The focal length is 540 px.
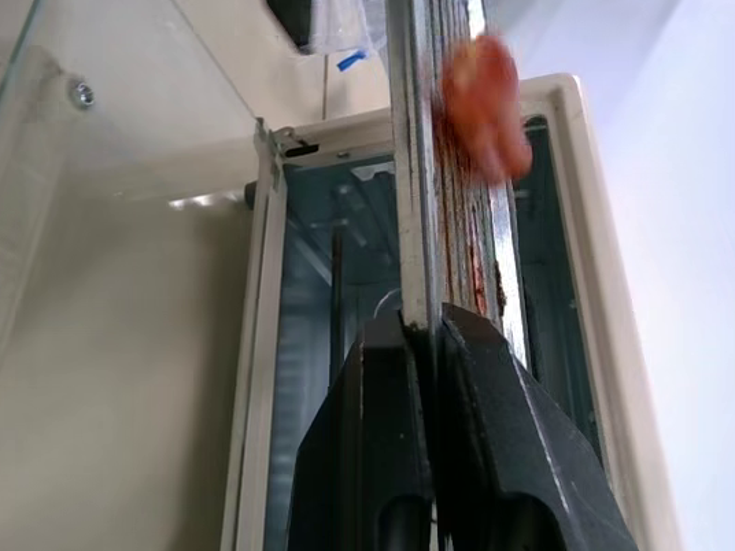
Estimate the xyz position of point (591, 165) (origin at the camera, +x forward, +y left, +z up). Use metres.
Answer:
(0.242, -0.100, 0.049)

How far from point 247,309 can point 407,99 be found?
0.188 m

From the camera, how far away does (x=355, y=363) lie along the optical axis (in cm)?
7.1

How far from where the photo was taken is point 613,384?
0.207 meters

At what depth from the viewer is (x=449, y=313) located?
83mm

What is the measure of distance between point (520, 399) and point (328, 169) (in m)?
0.249

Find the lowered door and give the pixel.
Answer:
(80, 125)

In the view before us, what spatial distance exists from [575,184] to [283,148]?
0.149m

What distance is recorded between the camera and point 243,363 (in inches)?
9.73

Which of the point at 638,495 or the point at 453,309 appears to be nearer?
the point at 453,309

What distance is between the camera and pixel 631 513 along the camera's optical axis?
194 mm

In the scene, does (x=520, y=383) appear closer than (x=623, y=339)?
Yes

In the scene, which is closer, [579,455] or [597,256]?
[579,455]

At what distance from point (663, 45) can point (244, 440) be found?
0.845 m

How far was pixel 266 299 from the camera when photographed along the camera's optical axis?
0.846ft

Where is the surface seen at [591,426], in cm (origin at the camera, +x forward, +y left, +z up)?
(21.8, -9.0, -6.1)

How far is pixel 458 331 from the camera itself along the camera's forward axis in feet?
0.254

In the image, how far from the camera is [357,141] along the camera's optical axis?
29.2cm
